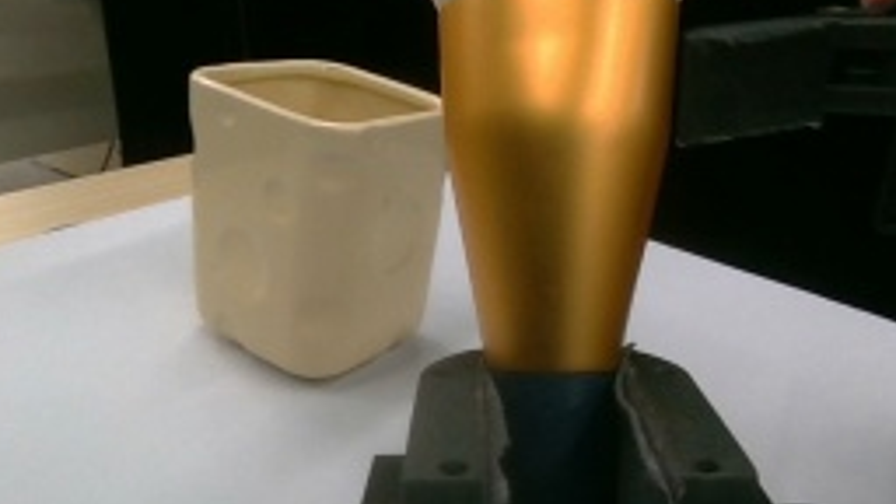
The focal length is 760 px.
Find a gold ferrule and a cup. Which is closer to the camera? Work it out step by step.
Gold ferrule: at (554, 40), depth ≈ 7.6 cm
Cup: at (320, 138), depth ≈ 25.4 cm
Comparison: 7.6 < 25.4
Closer to the camera: gold ferrule
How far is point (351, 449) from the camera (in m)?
0.282
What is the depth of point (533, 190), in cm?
7.9
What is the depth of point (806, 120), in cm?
17.0
